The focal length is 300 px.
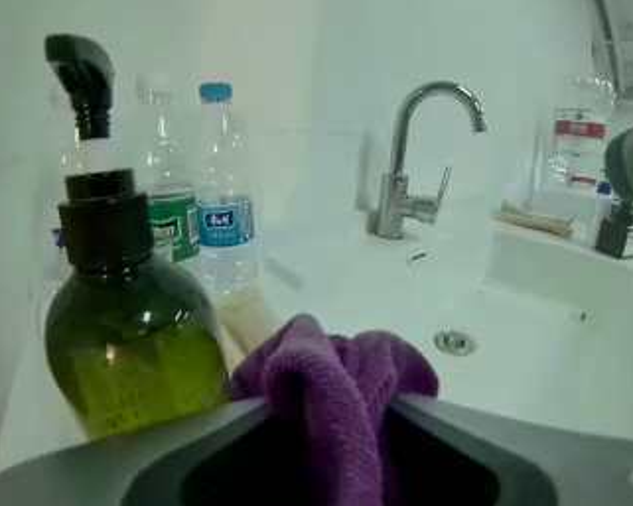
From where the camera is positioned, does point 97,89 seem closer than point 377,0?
Yes

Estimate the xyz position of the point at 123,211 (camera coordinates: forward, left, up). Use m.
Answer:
(0.075, 0.054, 0.011)

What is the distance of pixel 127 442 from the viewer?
5.7cm

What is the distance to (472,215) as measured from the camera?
0.692 m

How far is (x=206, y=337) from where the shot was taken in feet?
0.317

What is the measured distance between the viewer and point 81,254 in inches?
2.81

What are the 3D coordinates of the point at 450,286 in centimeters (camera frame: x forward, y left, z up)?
(54.0, -25.7, -6.6)

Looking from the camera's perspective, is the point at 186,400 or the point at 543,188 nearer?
the point at 186,400

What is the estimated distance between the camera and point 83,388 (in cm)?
7.4

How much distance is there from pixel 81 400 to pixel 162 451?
1.76 inches

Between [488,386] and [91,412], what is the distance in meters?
0.436

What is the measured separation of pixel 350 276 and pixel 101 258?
1.087ft

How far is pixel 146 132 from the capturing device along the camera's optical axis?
22.8 cm

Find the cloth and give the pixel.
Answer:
(338,473)

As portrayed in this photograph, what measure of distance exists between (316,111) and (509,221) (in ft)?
1.993

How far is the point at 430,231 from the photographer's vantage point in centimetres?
52.9

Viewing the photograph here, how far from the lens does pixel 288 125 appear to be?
0.402 metres

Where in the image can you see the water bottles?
(223, 221)

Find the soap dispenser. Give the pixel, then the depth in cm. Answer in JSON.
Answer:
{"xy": [121, 316], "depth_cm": 7.7}
